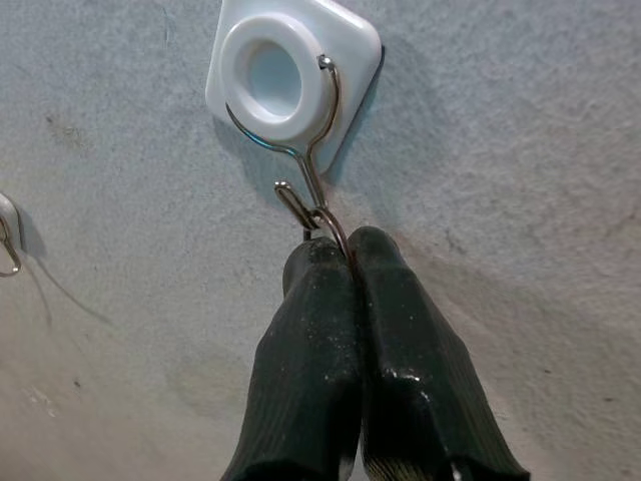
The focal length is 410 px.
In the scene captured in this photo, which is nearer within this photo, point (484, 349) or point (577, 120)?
point (577, 120)

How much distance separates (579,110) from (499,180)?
0.022m

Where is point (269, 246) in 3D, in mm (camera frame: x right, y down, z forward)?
(-17, 4, 142)

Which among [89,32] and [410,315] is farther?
[89,32]

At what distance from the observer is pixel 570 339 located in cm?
10.9

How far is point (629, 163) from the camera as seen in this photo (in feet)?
0.274

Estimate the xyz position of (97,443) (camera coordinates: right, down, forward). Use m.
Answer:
(-0.199, 0.190, 0.365)

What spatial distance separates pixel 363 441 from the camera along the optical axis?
0.067 m

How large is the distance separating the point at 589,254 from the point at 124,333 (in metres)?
0.226

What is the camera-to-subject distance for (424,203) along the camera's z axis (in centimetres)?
10.8

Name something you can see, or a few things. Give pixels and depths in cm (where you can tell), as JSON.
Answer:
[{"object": "metal key ring", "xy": [327, 220]}, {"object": "white mount", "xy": [291, 76], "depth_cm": 10.2}]

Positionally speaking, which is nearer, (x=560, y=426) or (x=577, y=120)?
(x=577, y=120)

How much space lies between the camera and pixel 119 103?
145 millimetres

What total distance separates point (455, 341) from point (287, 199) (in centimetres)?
6.9

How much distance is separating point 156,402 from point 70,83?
192 mm

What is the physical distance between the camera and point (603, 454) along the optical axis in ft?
0.399

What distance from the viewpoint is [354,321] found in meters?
0.067

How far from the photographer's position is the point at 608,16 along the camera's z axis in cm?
7.5
